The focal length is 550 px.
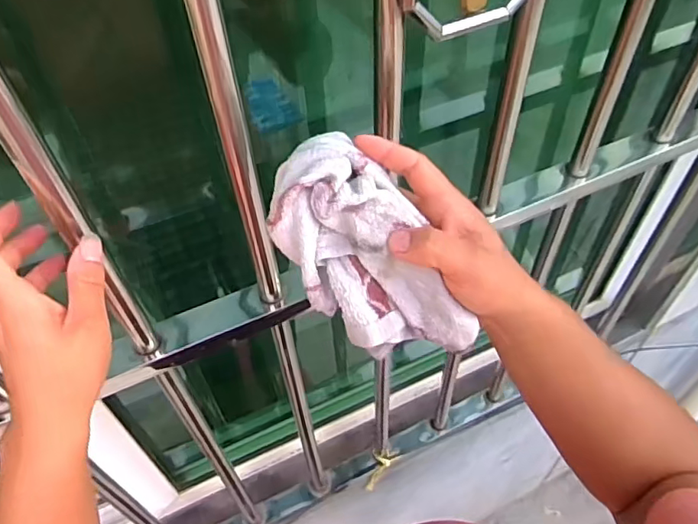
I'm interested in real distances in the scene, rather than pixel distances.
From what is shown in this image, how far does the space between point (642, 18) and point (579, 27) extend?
0.239m

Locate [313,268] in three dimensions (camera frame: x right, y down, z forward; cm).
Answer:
(-2.3, 0.4, 34.1)

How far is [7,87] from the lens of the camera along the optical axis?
0.286m

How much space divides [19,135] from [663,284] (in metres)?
1.100

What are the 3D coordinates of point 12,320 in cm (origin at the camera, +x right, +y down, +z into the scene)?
(-19.6, 3.3, 31.5)

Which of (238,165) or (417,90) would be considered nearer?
(238,165)

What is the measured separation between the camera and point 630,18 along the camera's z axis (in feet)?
1.545

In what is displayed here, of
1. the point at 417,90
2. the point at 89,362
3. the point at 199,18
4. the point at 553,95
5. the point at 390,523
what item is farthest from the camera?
the point at 390,523

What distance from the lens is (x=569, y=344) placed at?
0.383 metres

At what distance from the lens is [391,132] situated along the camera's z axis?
42.5 centimetres

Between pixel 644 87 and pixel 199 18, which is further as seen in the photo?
pixel 644 87

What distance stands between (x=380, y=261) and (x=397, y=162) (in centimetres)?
7.1

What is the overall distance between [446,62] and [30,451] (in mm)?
677

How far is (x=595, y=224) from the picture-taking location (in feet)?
3.387

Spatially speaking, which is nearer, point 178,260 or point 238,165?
point 238,165

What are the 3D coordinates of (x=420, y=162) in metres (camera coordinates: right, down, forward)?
(0.047, -0.067, 0.362)

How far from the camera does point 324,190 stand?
324 millimetres

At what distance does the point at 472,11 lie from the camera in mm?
368

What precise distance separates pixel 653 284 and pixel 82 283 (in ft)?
3.450

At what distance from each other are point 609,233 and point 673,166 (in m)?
0.209

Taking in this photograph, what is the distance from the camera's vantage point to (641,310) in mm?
1133

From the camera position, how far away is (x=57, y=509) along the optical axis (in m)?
0.337

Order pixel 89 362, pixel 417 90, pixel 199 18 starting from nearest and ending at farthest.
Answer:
pixel 199 18 → pixel 89 362 → pixel 417 90
